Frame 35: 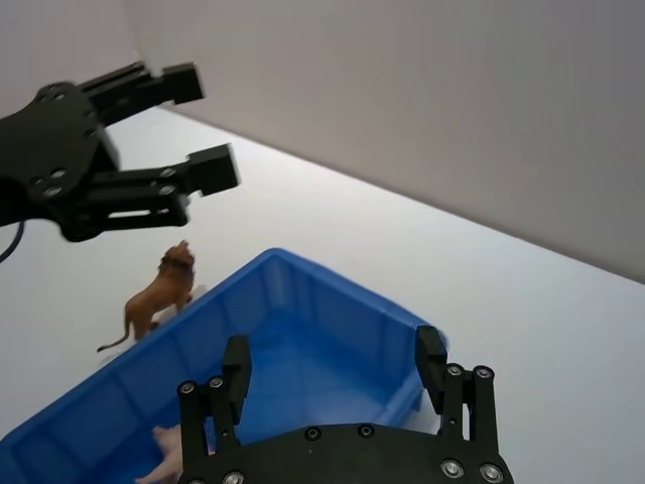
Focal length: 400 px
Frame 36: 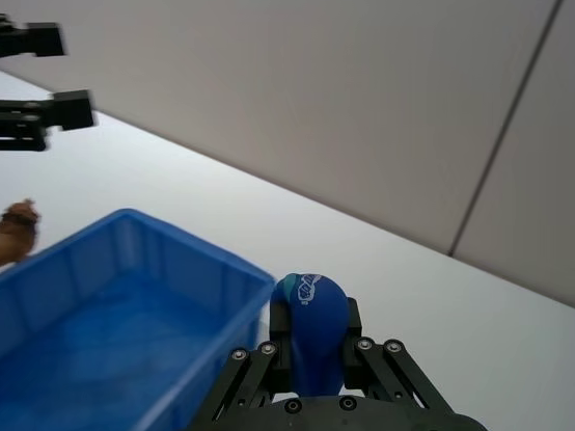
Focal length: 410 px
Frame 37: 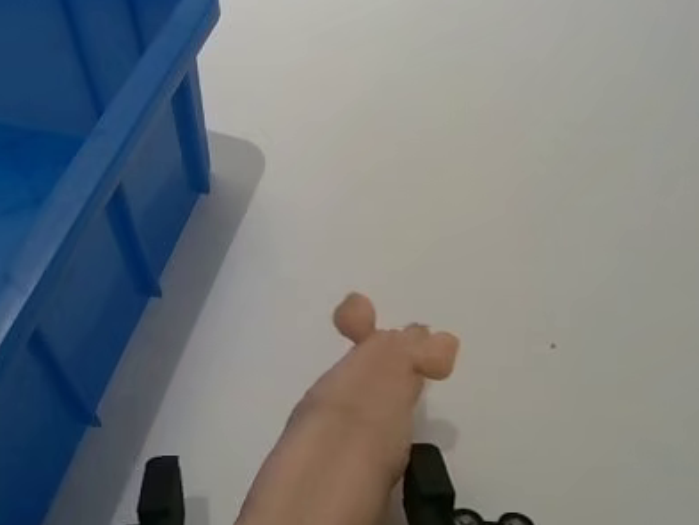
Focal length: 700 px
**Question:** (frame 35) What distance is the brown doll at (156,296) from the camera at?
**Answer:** Somewhere near 36.7cm.

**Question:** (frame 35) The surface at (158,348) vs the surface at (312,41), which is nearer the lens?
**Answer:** The surface at (158,348) is closer.

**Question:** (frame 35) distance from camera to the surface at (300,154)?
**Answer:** 67.3cm or so.

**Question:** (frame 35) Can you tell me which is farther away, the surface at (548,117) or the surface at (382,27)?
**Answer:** The surface at (382,27) is deeper.

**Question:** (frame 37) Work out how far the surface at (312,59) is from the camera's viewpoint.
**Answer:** Approximately 31.2cm.

